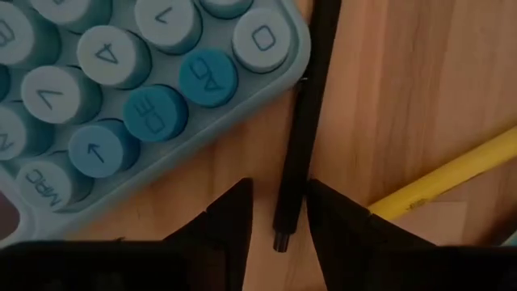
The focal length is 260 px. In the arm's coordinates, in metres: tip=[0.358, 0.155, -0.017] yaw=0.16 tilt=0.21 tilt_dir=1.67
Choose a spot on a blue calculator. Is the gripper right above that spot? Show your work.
Blue calculator: pixel (122, 97)
Where the gripper would land: (284, 193)
Gap right in the image ≈ -0.050 m
Gap up in the image ≈ 0.038 m
Image right, in the arm's axes = (cos(yaw), sin(yaw)) = (cos(0.16), sin(0.16)) = (0.987, 0.159)
Image up, in the arm's axes = (-sin(yaw), cos(yaw)) = (-0.159, 0.987)
Move = gap right × image right + gap up × image up = -0.050 × (0.987, 0.159) + 0.038 × (-0.159, 0.987) = (-0.055, 0.030) m
Target = tip + move = (0.358, 0.155) + (-0.055, 0.030) = (0.303, 0.185) m
Distance to move = √((-0.055)² + 0.030²) = 0.063 m
Lined up (within 0.02 m)? 0.063 ≥ 0.02, so no
